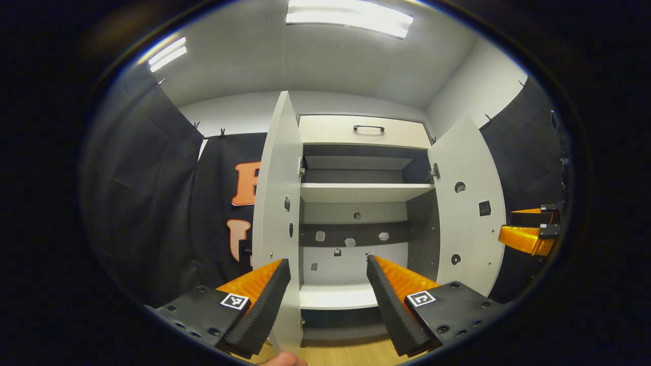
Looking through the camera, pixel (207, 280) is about 57.3 centimeters away.
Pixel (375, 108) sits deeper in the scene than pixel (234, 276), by 64.8 centimeters.
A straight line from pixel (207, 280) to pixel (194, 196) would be 54.4 centimeters long.
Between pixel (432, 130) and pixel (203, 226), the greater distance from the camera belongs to pixel (432, 130).
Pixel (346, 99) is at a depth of 124.7 centimeters.
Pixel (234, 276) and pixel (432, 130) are 207.2 centimeters apart.
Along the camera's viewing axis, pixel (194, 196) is 65.4 centimeters out.
